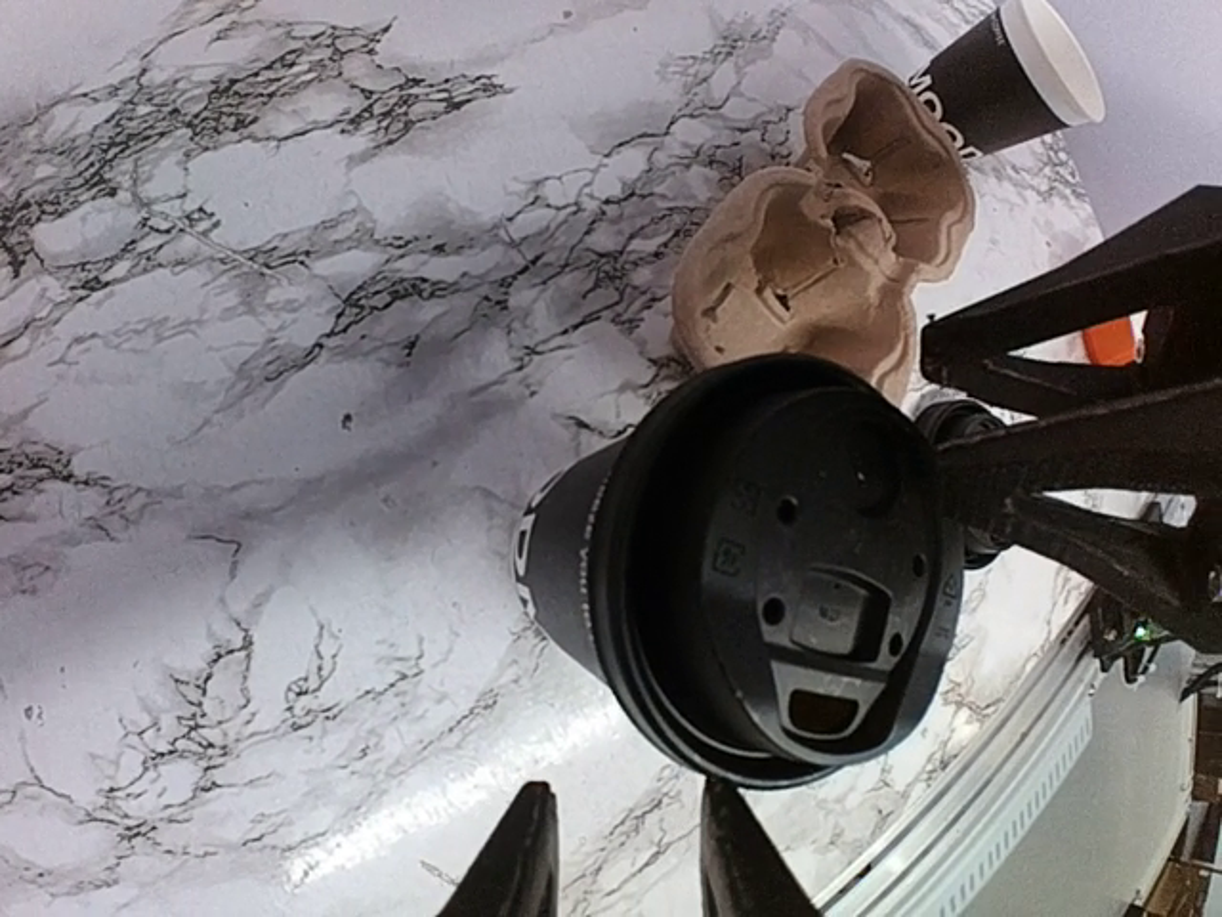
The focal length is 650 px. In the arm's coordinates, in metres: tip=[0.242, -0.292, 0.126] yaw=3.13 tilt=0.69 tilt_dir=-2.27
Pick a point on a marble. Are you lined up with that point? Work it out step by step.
Marble: at (337, 256)
Spot straight below the gripper: (461, 666)
Gap right in the image ≈ -0.044 m
Gap up in the image ≈ 0.133 m
Image right, in the arm's axes = (cos(yaw), sin(yaw)) = (cos(3.13), sin(3.13)) = (-1.000, 0.012)
Image up, in the arm's axes = (-sin(yaw), cos(yaw)) = (-0.012, -1.000)
Move = gap right × image right + gap up × image up = -0.044 × (-1.000, 0.012) + 0.133 × (-0.012, -1.000) = (0.042, -0.134) m
New position = tip + move = (0.242, -0.292) + (0.042, -0.134) = (0.284, -0.426) m
Length of the move = √(0.042² + (-0.134)²) = 0.140 m
Lined up (within 0.02 m)? 0.140 ≥ 0.02, so no
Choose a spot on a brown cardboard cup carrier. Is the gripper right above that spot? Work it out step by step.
Brown cardboard cup carrier: at (808, 262)
Spot straight below the gripper: (461, 666)
Gap right in the image ≈ 0.131 m
Gap up in the image ≈ 0.149 m
Image right, in the arm's axes = (cos(yaw), sin(yaw)) = (cos(3.13), sin(3.13)) = (-1.000, 0.012)
Image up, in the arm's axes = (-sin(yaw), cos(yaw)) = (-0.012, -1.000)
Move = gap right × image right + gap up × image up = 0.131 × (-1.000, 0.012) + 0.149 × (-0.012, -1.000) = (-0.133, -0.147) m
New position = tip + move = (0.242, -0.292) + (-0.133, -0.147) = (0.109, -0.439) m
Length of the move = √((-0.133)² + (-0.147)²) = 0.198 m
Lined up (within 0.02 m)? 0.198 ≥ 0.02, so no
